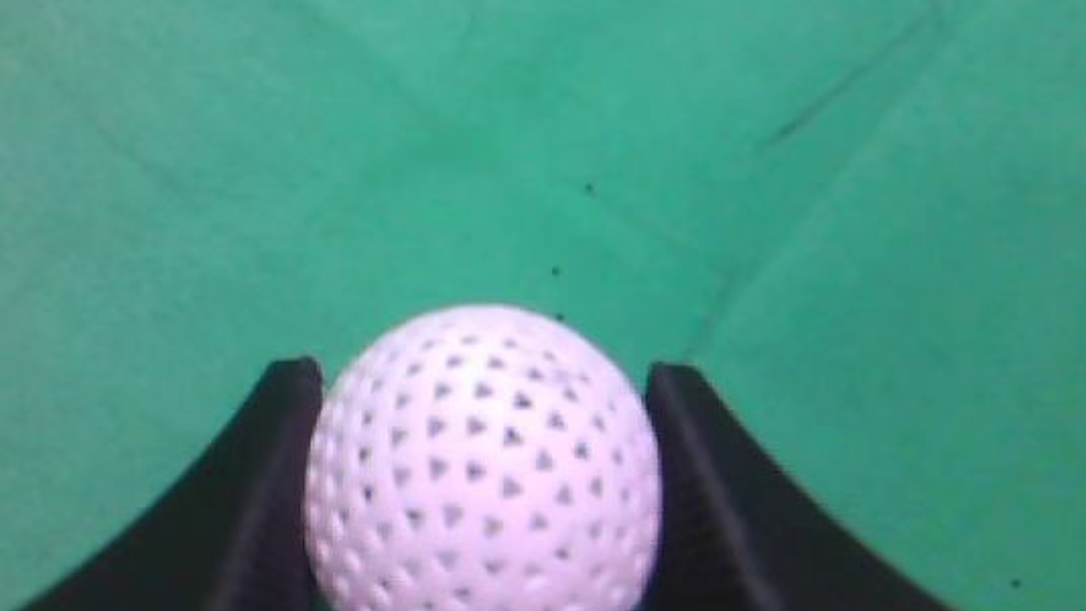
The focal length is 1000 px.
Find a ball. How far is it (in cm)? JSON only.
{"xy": [482, 488], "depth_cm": 9.3}
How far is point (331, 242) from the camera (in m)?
0.13
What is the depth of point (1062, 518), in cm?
14.2
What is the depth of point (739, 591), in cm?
7.6
